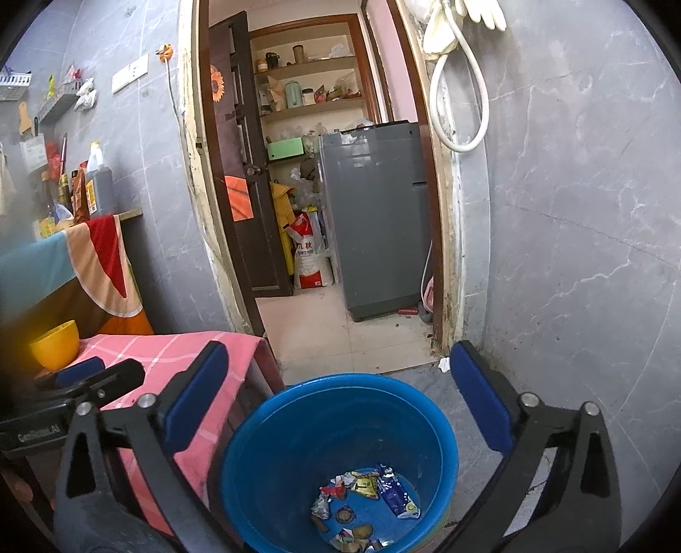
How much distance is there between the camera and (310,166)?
146.9cm

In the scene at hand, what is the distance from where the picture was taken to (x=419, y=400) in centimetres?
26.4

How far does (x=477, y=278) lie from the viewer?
0.731 m

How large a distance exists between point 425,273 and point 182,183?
1.003 meters

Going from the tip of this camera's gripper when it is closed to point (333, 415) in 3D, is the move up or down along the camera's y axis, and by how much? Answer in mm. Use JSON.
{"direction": "down", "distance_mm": 178}

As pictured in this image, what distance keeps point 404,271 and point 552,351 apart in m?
0.748

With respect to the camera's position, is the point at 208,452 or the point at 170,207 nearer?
the point at 208,452

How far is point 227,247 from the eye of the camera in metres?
0.743

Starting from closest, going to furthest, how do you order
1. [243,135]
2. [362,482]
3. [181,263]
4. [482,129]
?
1. [362,482]
2. [482,129]
3. [181,263]
4. [243,135]

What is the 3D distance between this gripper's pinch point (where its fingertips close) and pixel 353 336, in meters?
1.020

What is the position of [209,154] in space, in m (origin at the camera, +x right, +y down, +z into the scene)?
(-0.373, -0.340, 0.651)

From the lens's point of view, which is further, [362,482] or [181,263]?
[181,263]

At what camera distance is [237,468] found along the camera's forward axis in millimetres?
229

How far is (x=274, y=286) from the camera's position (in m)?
1.605

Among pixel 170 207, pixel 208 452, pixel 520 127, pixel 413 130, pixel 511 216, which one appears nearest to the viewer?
pixel 208 452

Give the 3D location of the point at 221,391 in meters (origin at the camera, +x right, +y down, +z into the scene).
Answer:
(-0.128, 0.136, 0.248)

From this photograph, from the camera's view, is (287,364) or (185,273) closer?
(185,273)

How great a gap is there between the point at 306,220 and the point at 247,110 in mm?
774

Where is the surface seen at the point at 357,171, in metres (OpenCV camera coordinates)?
(0.083, -0.387, 0.971)

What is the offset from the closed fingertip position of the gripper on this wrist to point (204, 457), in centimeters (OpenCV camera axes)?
(-11.8, 13.0, 3.5)

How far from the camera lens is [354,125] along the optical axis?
1732 mm

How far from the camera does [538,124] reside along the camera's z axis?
0.353m

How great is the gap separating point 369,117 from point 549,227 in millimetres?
1594

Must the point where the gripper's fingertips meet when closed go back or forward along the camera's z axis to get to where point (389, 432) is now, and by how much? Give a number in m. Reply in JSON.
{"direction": "forward", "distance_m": 0.204}

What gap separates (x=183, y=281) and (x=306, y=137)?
1365mm

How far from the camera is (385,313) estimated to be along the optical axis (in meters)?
1.224

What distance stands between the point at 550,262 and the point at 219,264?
0.857m
